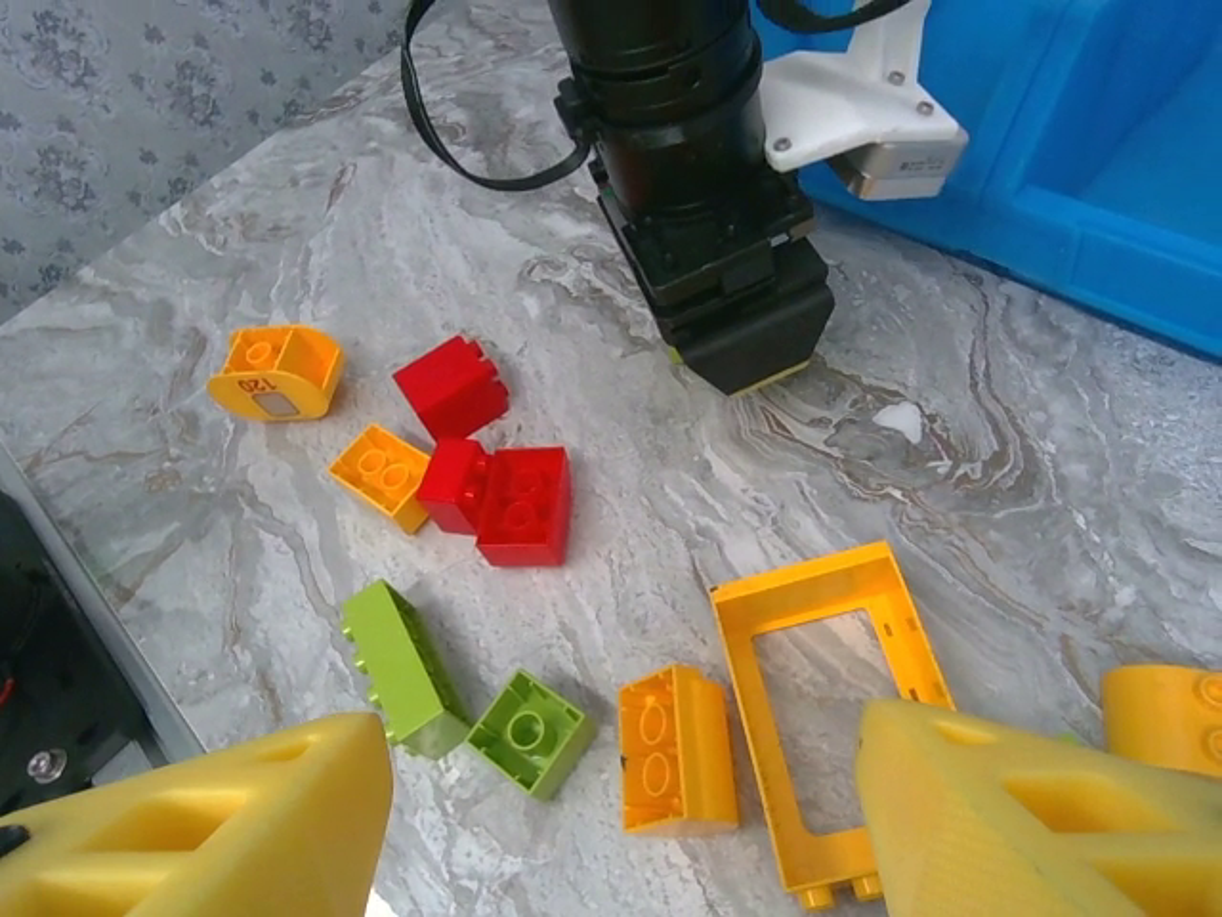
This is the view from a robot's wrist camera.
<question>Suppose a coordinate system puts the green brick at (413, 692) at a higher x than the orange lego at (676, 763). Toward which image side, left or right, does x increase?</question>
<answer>left</answer>
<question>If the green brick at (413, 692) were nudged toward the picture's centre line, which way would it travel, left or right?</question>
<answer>right</answer>
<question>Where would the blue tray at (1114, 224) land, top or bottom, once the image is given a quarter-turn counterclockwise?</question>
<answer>top</answer>
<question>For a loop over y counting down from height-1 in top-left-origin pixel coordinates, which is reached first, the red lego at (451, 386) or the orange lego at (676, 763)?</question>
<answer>the orange lego</answer>
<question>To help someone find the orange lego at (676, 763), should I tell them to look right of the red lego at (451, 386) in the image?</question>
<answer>yes</answer>
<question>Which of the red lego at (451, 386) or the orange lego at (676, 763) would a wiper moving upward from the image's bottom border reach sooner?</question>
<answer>the orange lego</answer>
